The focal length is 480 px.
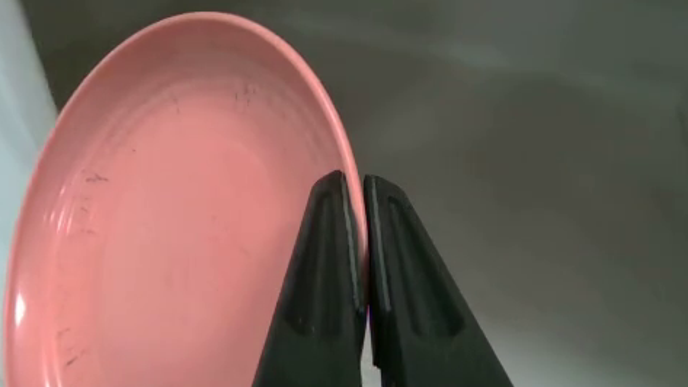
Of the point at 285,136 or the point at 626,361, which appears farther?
the point at 626,361

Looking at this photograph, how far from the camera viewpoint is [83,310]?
0.175 m

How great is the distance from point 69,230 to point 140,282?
0.041 m

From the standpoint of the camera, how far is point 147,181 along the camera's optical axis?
16.9cm

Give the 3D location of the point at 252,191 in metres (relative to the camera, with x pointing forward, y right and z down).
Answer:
(0.145, -0.028, -0.001)

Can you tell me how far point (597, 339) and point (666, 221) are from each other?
157 mm

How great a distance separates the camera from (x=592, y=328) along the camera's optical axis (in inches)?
12.22

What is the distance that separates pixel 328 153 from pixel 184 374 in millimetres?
89

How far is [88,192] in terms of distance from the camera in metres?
0.179

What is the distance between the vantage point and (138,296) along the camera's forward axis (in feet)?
0.544

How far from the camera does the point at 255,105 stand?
5.58 inches

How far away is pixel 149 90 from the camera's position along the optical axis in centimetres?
16.3

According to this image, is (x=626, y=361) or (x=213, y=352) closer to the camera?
(x=213, y=352)

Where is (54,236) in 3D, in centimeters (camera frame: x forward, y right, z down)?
(17.9, -11.3, 1.7)

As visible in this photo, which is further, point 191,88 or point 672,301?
point 672,301

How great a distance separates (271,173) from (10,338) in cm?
12.4

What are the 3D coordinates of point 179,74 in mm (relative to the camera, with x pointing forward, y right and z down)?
(156, -55, -39)

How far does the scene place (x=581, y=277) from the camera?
1.135 feet

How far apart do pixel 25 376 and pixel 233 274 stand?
0.095 m

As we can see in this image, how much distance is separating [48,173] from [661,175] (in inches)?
19.14

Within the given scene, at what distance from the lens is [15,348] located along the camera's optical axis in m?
0.170
